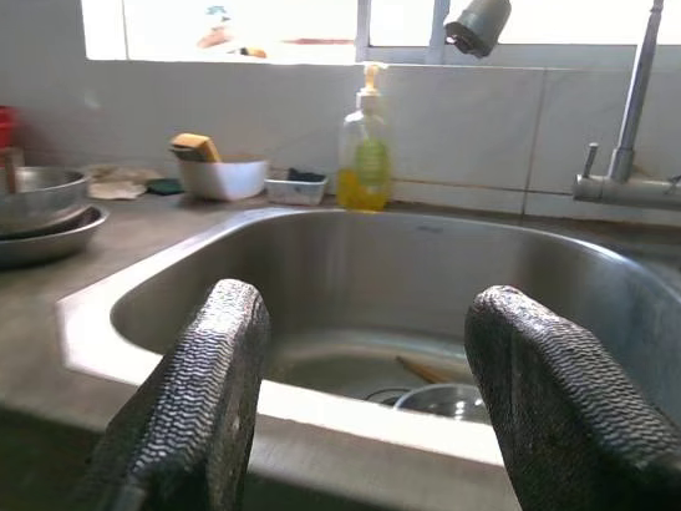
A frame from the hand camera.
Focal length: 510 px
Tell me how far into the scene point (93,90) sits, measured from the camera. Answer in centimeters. Depth: 81.6 centimeters.
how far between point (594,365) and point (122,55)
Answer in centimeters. 97.4 centimeters
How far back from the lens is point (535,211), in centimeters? It's roughly 68.7 centimeters from the lens.
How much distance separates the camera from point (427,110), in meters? That's 0.684 meters.
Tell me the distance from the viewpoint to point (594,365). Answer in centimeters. About 7.0 centimeters.
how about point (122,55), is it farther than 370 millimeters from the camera yes
